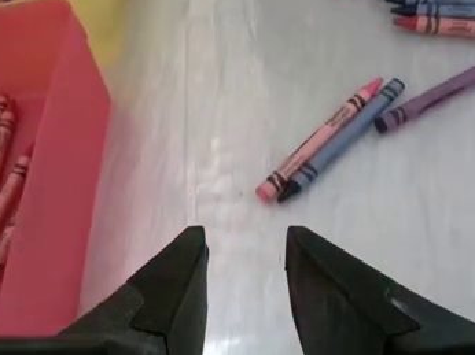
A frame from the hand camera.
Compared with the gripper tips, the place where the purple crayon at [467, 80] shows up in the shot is higher.
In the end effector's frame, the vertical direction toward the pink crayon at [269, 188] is down.
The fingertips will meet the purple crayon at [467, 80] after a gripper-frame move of 0.125 m to the right, 0.023 m up and 0.134 m forward.
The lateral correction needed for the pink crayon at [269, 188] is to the right.
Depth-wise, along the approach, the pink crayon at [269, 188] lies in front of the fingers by 0.109 m.
